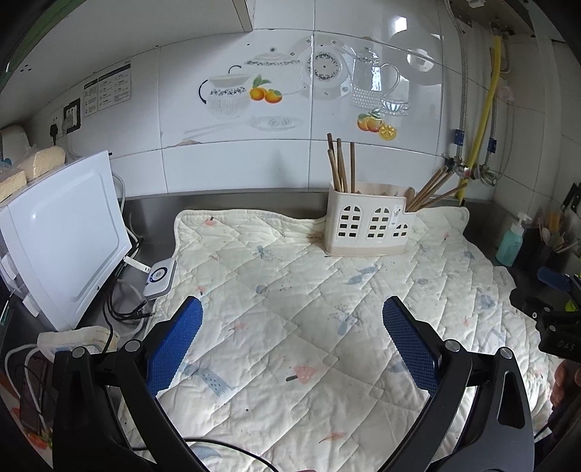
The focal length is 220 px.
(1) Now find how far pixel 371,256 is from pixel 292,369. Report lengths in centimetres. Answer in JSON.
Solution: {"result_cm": 30.4}
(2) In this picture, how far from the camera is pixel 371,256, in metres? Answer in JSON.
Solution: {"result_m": 0.462}
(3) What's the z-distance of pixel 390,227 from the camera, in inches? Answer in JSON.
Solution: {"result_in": 16.9}
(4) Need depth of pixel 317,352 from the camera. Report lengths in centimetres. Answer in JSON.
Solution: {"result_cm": 26.4}
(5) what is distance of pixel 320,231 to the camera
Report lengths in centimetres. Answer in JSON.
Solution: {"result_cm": 48.8}
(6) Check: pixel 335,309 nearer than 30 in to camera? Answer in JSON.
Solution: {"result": true}
